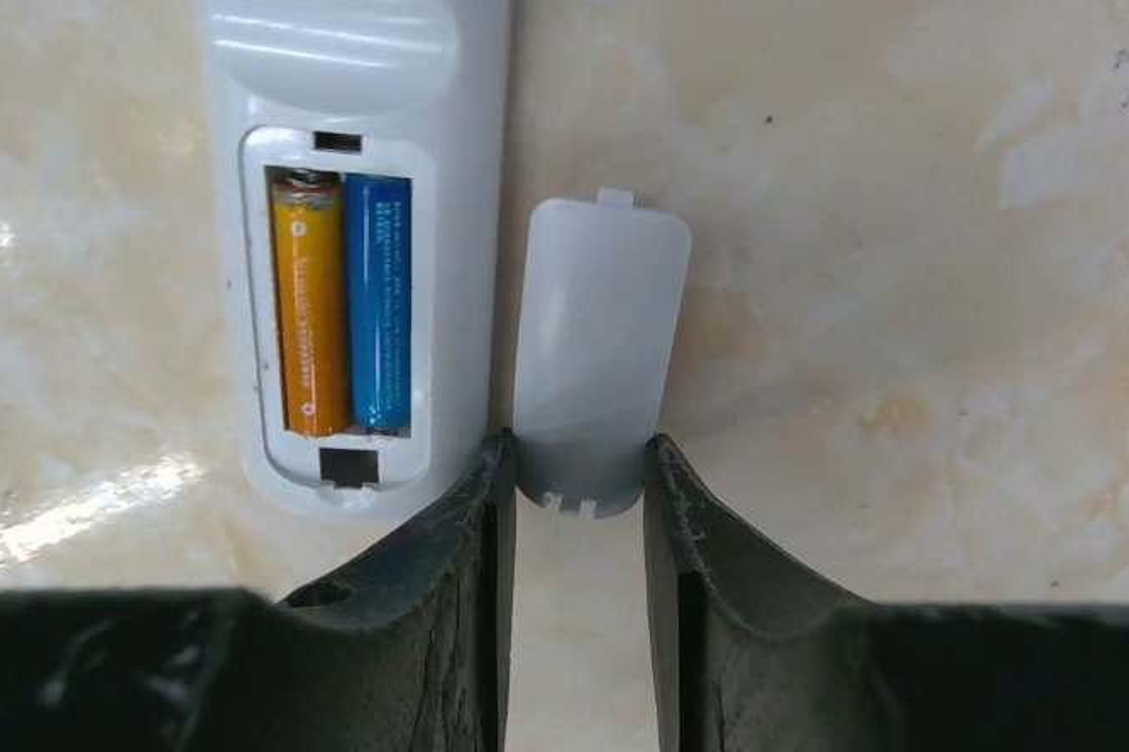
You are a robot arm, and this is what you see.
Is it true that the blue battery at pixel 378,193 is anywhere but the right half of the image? yes
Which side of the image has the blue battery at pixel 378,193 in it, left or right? left
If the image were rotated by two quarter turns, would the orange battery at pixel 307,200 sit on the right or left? right
